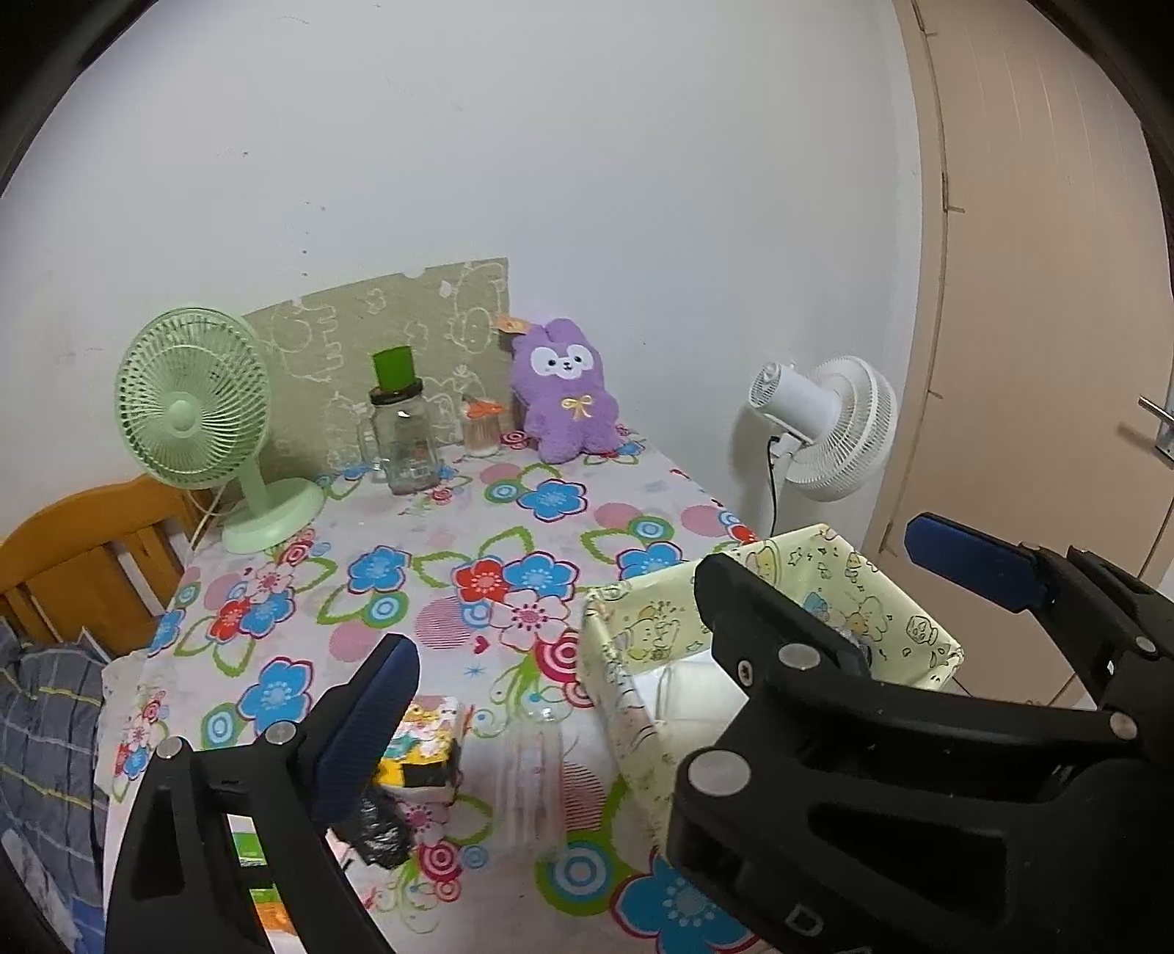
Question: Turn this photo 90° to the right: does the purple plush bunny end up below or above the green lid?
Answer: below

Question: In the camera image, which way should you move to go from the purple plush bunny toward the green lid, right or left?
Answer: left

